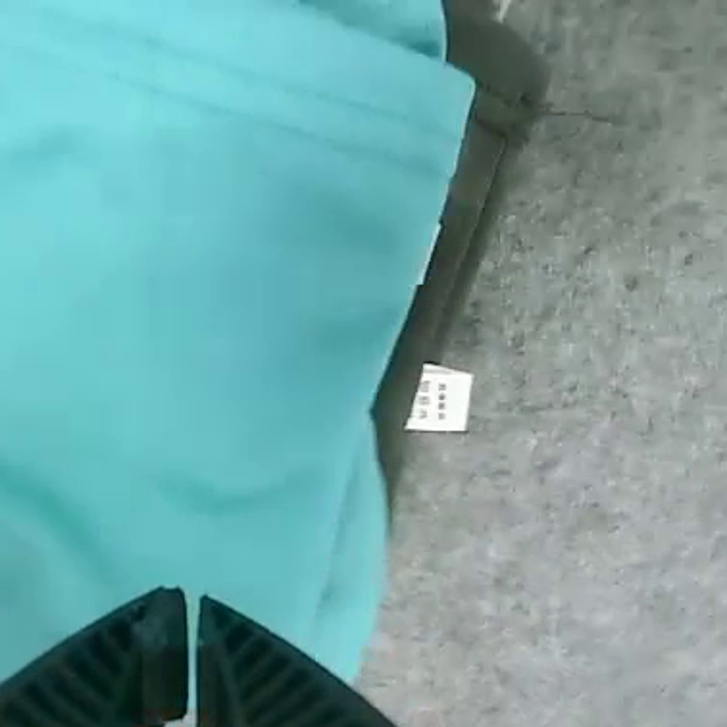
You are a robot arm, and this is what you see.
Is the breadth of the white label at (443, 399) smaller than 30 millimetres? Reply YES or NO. YES
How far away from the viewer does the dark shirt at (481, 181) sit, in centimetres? 19.3 centimetres
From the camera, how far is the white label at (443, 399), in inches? 7.9 inches
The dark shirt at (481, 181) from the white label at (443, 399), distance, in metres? 0.049 metres
